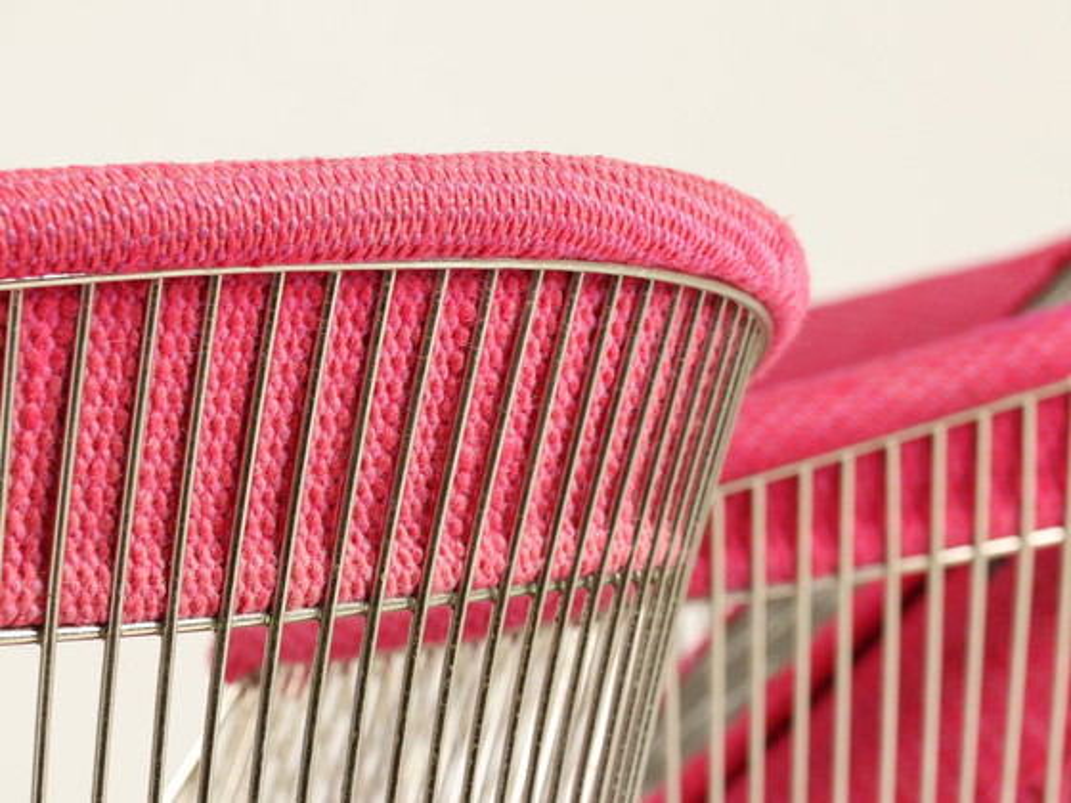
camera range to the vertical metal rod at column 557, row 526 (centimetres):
128.8
